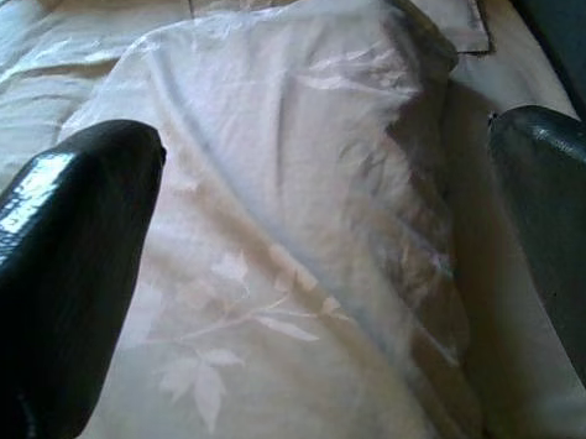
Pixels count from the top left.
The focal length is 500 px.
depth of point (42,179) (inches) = 3
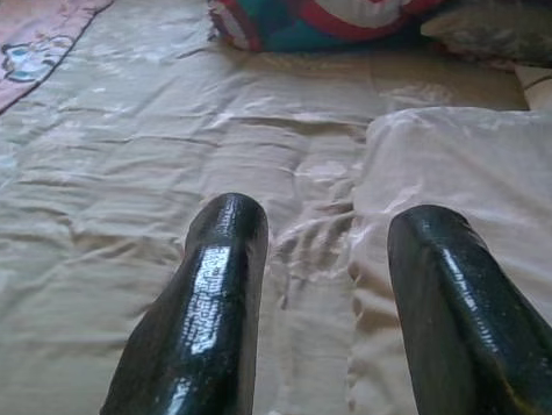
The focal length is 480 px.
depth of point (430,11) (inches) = 36
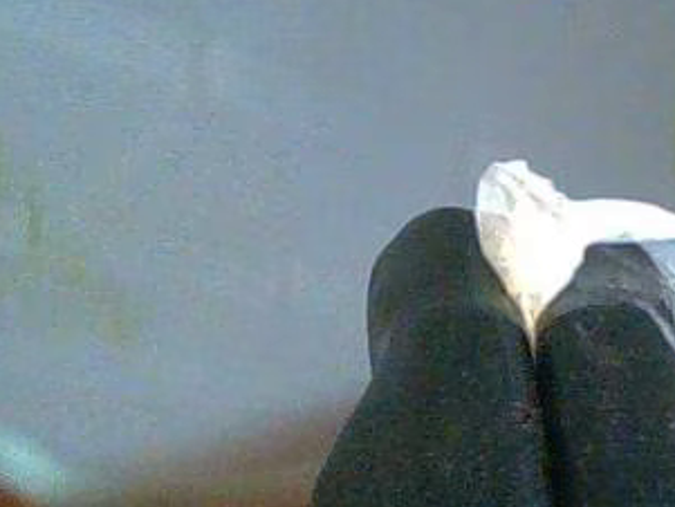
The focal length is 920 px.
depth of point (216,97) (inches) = 11
